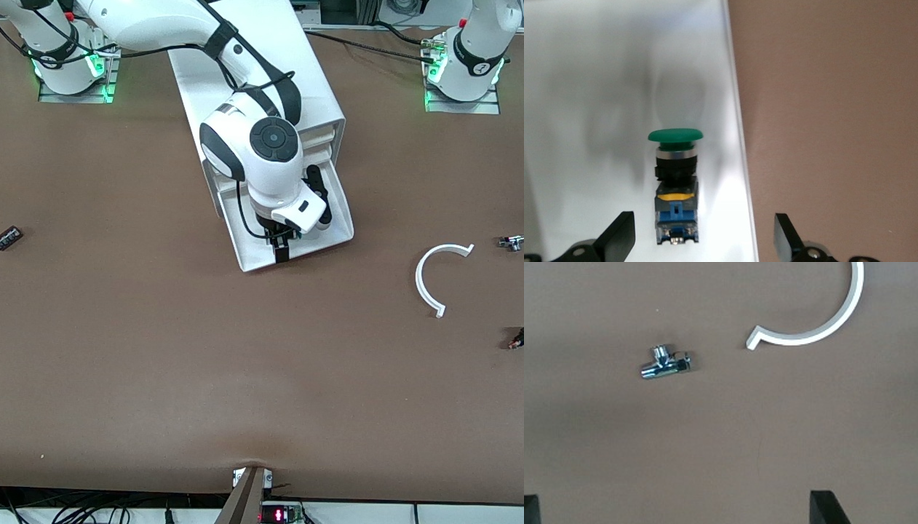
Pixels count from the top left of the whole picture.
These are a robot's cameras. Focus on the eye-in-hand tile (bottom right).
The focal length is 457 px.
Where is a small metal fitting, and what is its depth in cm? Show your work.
Pixel: (666, 362)
Endpoints: (665, 346), (665, 375)
Size in the image = 375 − 346 = 29 px
Real size ≈ 3.5 cm
Depth = focal length × real size / size in the image = 457 × 3.5 / 29 = 55.2 cm
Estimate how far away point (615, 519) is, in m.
0.599
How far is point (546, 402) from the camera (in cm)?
57.2
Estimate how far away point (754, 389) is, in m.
0.561
